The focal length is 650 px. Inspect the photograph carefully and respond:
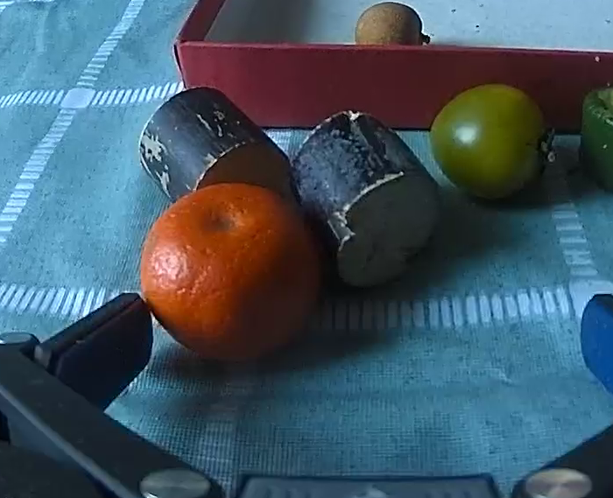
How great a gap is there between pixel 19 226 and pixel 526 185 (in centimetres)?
16.4

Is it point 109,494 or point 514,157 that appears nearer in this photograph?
point 109,494

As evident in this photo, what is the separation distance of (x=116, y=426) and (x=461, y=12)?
0.25m

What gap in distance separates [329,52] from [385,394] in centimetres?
10.6

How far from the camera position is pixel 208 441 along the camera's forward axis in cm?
14.3

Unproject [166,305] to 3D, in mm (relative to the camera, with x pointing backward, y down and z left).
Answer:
(-147, 13, 32)

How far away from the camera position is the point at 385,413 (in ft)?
0.48

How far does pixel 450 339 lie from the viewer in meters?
0.16

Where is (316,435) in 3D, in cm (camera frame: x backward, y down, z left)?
(-14.3, 4.2, -0.2)

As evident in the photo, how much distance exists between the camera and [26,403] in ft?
0.27

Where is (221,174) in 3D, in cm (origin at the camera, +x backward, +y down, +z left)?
(-17.1, -1.9, 2.3)

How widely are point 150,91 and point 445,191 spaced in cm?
12.6

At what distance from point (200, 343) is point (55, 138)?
0.415 ft

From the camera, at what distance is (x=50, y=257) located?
19.0 centimetres

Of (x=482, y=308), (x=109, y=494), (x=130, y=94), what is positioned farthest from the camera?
(x=130, y=94)

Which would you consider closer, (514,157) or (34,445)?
(34,445)

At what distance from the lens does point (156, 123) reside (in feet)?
0.61

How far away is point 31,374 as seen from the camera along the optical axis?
9.0cm

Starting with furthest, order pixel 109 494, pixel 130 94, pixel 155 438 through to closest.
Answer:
pixel 130 94 > pixel 155 438 > pixel 109 494

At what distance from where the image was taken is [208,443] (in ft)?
0.47

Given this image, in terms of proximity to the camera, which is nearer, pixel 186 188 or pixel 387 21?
pixel 186 188

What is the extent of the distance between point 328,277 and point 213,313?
0.04 m

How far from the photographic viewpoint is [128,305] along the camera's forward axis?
0.445 feet
